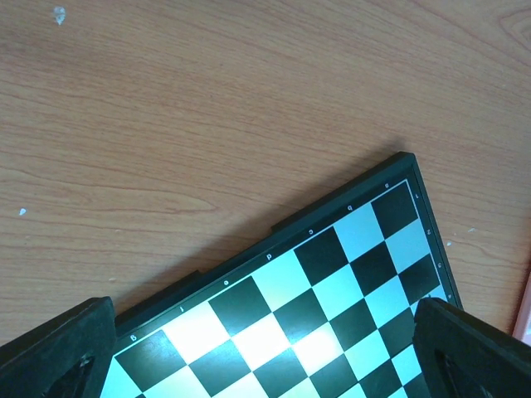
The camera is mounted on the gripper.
For the next grasp on the board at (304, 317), shift left or shift right?
right
How far must the jaws travel forward to reach the level of the board? Use centimeters. No need to be exact.
~10 cm
